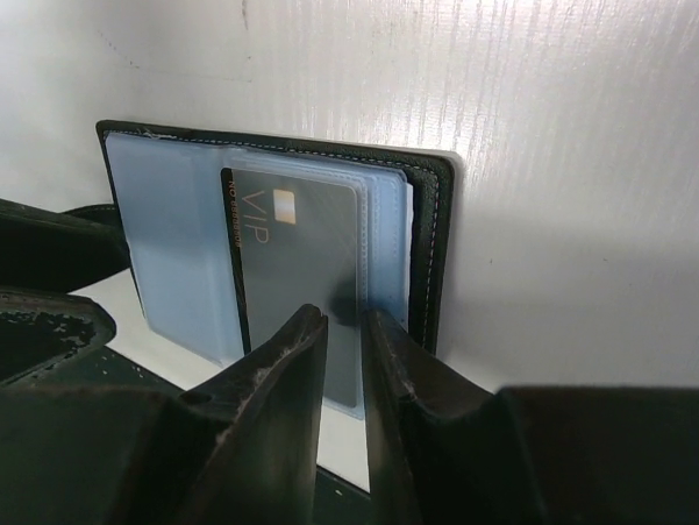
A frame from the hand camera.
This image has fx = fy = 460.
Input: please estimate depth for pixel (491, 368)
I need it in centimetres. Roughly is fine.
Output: About 15 centimetres.
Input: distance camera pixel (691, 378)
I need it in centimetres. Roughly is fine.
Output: 12 centimetres, roughly.
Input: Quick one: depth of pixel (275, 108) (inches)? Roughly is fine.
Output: That's 6 inches.
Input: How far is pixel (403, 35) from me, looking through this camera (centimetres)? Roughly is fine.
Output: It's 12 centimetres away.
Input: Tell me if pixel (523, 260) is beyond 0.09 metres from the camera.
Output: yep
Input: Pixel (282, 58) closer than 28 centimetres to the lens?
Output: yep
